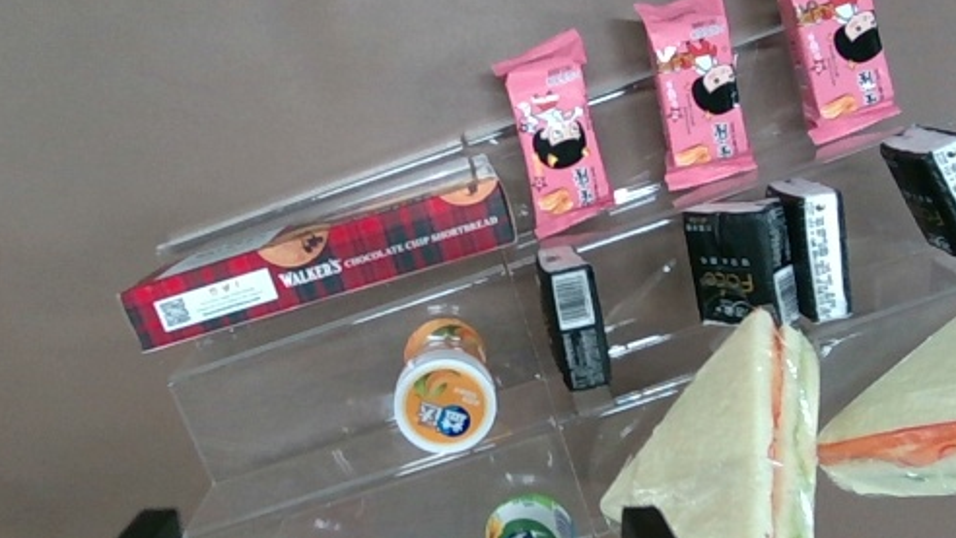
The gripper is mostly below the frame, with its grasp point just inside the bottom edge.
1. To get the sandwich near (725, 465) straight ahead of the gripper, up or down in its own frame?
down
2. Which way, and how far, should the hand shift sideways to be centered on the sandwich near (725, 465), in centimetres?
right: 13.9 cm
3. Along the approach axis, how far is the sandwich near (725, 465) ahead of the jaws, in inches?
7.8 in
